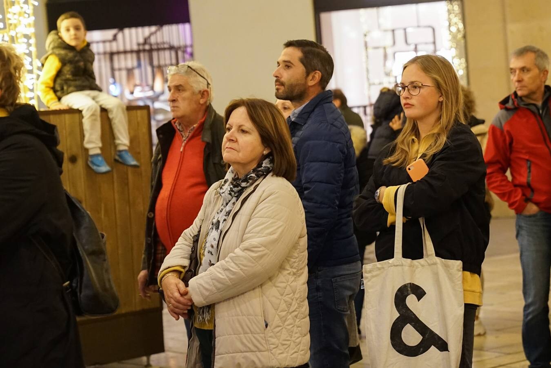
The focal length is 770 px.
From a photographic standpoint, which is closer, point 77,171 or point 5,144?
point 5,144

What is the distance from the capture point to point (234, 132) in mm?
2826

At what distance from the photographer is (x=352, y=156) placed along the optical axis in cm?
358

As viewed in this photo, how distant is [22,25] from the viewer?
560cm

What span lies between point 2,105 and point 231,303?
1.16m

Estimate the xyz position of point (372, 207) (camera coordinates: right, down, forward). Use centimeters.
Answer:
(39, 9, 308)

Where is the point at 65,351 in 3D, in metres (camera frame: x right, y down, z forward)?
(-0.77, 0.61, 2.83)

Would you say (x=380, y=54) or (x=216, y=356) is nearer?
(x=216, y=356)

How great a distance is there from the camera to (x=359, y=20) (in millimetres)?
13586

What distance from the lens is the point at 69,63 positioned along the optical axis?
6.03 m

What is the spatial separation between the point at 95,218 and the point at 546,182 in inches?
114

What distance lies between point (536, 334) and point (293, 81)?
83.7 inches

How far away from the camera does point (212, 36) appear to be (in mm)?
10570

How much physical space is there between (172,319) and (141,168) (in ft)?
8.22

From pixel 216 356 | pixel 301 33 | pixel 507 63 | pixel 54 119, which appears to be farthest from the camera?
pixel 507 63

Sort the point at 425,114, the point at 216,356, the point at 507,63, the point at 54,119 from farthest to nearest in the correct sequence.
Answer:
the point at 507,63
the point at 54,119
the point at 425,114
the point at 216,356

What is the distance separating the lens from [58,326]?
9.27ft

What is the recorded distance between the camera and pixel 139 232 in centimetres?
539

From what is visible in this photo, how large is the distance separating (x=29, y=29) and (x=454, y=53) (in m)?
9.39

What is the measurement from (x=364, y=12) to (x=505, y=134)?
30.5ft

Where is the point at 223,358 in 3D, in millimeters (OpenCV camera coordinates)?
(-176, 590, 2621)

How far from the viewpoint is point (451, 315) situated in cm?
281

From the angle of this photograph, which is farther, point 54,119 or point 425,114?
point 54,119
